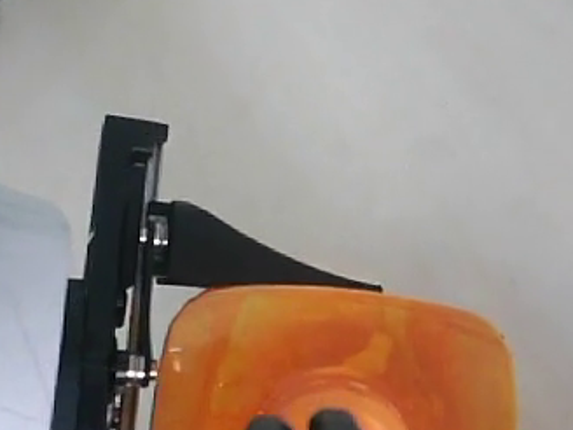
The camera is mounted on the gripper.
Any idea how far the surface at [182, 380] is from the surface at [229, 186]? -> 300 millimetres
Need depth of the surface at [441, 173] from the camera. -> 442 millimetres
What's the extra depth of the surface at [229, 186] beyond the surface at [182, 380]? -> 294 millimetres
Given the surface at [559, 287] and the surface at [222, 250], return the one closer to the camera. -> the surface at [222, 250]
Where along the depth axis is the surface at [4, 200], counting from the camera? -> 175 millimetres
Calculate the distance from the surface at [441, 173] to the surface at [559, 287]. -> 89 millimetres
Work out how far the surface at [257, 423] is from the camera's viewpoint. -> 114 millimetres
